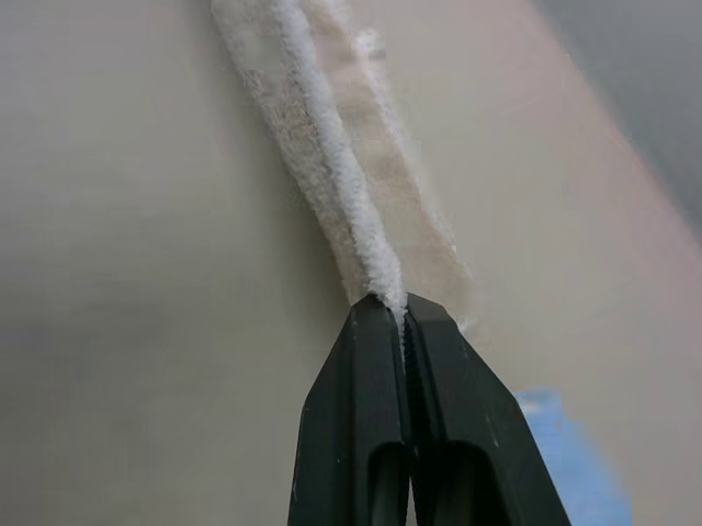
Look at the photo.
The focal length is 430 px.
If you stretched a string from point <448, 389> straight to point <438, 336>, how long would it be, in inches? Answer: 0.4 inches.
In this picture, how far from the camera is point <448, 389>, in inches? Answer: 2.5 inches.
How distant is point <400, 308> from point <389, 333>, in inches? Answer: 0.3 inches.
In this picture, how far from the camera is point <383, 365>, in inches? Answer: 2.7 inches.
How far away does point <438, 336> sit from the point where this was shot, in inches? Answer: 2.9 inches.
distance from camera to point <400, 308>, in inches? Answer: 3.3 inches.
